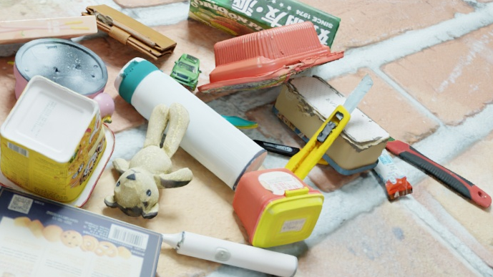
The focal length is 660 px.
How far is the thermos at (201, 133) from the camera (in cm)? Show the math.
Edge pixels: (124, 65), (253, 170)
True size across the line of sight: about 22.0 cm
Size in the image = sqrt((253 - 124)^2 + (170 - 65)^2) = 166 px
Depth = focal length * true size / size in the image = 660 * 22.0 / 166 = 87.5 cm
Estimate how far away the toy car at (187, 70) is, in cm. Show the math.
Edge pixels: (193, 56), (182, 85)
True size across the line of sight: about 4.6 cm
Size in the image = sqrt((193 - 182)^2 + (85 - 56)^2) = 31 px
Depth = focal length * true size / size in the image = 660 * 4.6 / 31 = 97.9 cm
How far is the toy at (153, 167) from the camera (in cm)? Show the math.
Edge pixels: (184, 107), (108, 207)
True size across the line of sight: about 15.0 cm
Size in the image = sqrt((184 - 108)^2 + (207 - 107)^2) = 126 px
Depth = focal length * true size / size in the image = 660 * 15.0 / 126 = 78.6 cm
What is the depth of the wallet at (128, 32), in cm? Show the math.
Edge pixels: (86, 8), (170, 53)
True size across the line of sight: about 14.4 cm
Size in the image = sqrt((170 - 86)^2 + (53 - 8)^2) = 95 px
Depth = focal length * true size / size in the image = 660 * 14.4 / 95 = 100.0 cm
